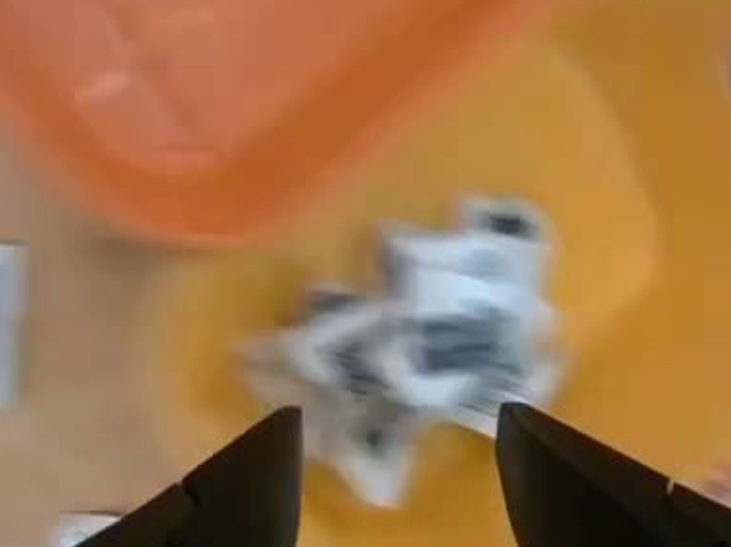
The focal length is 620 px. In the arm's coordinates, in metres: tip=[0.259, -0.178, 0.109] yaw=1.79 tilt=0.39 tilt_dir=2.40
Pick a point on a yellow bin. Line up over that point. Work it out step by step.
Yellow bin: at (683, 302)
Going straight down, the gripper lands at: (269, 336)
Offset right in the image: about 0.157 m
Offset up in the image: about 0.009 m
Image right, in the arm's axes = (cos(yaw), sin(yaw)) = (cos(1.79), sin(1.79)) = (-0.217, 0.976)
Image up, in the arm's axes = (-sin(yaw), cos(yaw)) = (-0.976, -0.217)
Move = offset right * image right + offset up * image up = 0.157 * (-0.217, 0.976) + 0.009 * (-0.976, -0.217) = (-0.043, 0.151) m
New position = tip + move = (0.259, -0.178) + (-0.043, 0.151) = (0.216, -0.027) m
Length of the move = sqrt((-0.043)^2 + 0.151^2) = 0.157 m
Lined up before moving (within 0.02 m)? 0.157 >= 0.02, so no
